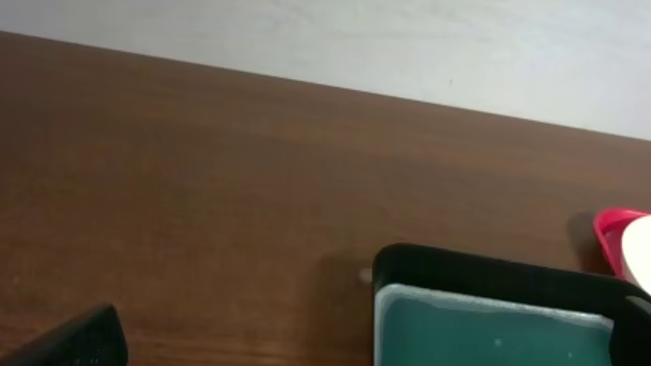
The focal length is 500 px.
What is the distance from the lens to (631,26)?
0.56 meters

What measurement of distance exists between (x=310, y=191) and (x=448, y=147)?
0.621 ft

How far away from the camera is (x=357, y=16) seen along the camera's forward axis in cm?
58.2

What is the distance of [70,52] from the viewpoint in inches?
23.70

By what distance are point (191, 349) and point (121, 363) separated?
19.8 centimetres

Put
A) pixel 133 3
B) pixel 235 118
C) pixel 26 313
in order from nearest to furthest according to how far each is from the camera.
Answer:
pixel 26 313 < pixel 235 118 < pixel 133 3

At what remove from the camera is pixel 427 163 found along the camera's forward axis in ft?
1.65

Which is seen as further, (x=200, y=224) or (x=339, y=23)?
(x=339, y=23)

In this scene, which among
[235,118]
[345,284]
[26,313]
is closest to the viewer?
[26,313]

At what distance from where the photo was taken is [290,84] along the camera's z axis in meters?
0.62

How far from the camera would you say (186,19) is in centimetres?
60.3

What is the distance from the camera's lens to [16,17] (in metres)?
0.62

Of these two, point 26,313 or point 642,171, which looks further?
point 642,171

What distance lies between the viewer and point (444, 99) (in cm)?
63.3

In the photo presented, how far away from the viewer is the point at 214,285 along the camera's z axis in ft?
1.09

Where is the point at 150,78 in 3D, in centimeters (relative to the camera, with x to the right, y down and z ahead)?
(-19.7, -11.9, 57.5)

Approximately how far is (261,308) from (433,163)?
0.26m

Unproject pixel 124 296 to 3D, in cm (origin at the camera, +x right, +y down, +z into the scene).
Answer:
(-12.0, 6.8, 31.5)

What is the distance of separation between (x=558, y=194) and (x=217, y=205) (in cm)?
33.7

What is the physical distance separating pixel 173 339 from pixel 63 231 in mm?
124

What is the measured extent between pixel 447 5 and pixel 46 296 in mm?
486

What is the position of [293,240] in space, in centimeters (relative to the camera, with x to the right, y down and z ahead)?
(-2.3, 4.2, 37.9)

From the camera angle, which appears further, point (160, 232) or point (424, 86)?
point (424, 86)
